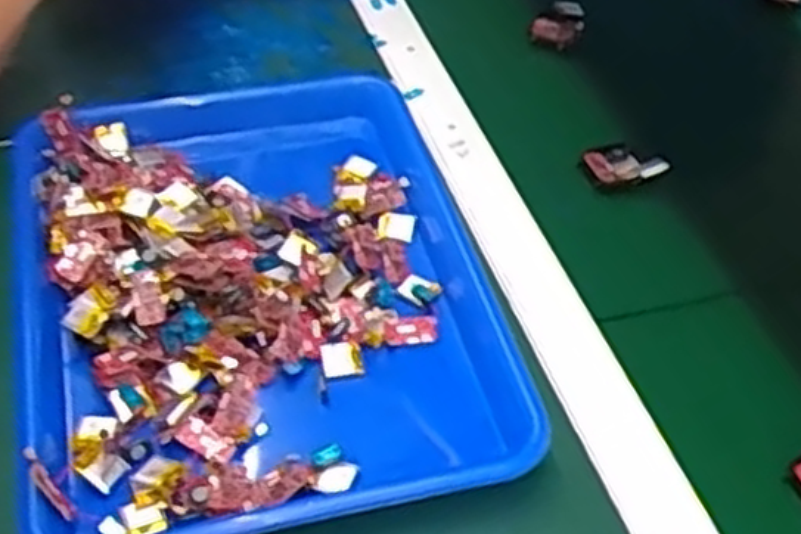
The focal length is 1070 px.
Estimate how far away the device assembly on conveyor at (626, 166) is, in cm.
72.1
